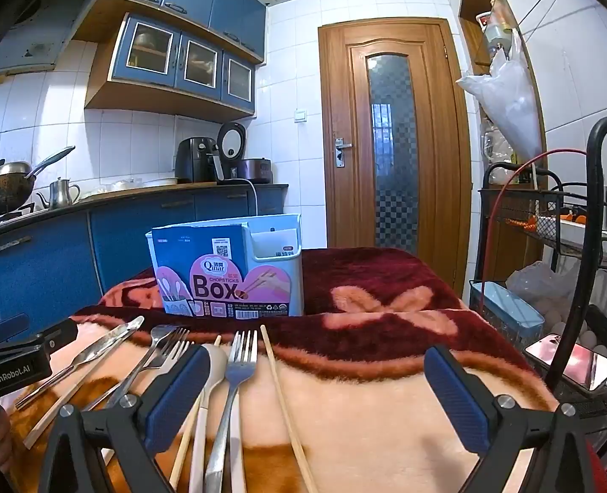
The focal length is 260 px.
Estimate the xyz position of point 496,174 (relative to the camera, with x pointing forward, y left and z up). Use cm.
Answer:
(92.4, -87.8, 35.7)

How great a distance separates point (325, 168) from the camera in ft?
5.042

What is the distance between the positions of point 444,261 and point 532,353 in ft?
4.053

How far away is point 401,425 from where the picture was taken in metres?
0.122

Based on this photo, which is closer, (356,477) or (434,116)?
(356,477)

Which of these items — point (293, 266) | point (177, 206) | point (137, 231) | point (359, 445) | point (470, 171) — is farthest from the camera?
point (470, 171)

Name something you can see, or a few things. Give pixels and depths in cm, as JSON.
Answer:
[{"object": "fork", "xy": [235, 385], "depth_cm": 16.3}, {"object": "blanket", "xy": [379, 423], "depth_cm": 12.7}]

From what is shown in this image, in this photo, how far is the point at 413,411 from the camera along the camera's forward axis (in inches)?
5.20

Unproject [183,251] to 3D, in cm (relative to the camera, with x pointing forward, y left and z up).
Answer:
(27.1, 13.4, -0.3)

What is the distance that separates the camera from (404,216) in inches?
55.97

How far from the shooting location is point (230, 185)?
1188mm

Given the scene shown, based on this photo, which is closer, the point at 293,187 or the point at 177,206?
the point at 177,206

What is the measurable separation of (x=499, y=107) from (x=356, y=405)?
2.496 ft

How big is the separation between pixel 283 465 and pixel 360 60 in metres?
1.786

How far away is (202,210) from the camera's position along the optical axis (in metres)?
1.047

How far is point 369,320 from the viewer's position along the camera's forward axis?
0.256 meters

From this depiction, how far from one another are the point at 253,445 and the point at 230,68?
180.7cm

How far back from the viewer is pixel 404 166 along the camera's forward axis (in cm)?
136.1
